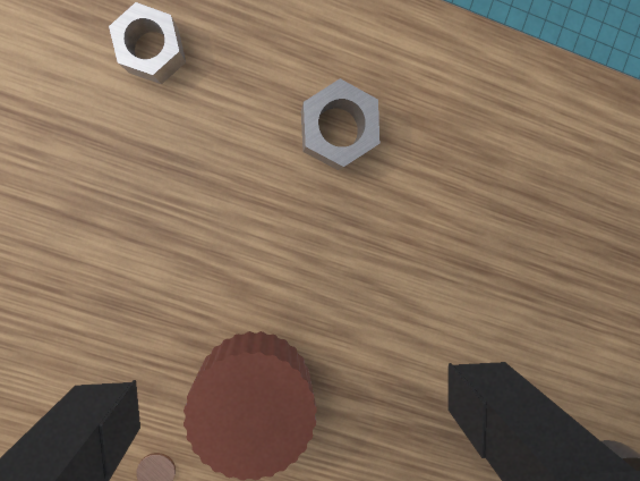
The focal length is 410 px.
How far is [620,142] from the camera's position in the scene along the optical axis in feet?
0.681

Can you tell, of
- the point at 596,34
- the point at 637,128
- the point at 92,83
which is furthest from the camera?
the point at 596,34

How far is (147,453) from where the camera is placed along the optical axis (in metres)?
0.194

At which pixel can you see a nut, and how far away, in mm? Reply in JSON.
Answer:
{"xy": [349, 103], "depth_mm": 179}

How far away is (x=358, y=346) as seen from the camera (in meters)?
0.201

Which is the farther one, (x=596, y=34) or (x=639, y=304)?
(x=596, y=34)

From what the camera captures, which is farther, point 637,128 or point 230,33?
point 637,128

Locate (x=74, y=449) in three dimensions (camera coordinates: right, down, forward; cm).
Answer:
(-4.6, 3.9, 7.6)

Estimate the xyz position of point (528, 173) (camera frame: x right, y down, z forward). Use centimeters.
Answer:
(10.1, -3.3, 20.4)

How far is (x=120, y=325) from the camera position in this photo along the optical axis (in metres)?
0.188

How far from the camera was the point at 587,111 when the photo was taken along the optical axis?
0.671ft

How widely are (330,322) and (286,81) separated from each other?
11.5 cm

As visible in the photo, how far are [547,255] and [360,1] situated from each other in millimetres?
151

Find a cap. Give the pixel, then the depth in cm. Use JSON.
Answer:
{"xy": [250, 406], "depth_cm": 16.9}

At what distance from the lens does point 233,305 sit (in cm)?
19.3

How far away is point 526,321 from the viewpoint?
21.0cm

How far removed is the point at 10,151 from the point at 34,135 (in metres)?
0.013

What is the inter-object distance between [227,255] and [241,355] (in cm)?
4.8

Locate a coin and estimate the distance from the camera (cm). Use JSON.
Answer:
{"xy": [155, 472], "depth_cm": 19.3}

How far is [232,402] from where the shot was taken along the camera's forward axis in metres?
0.168
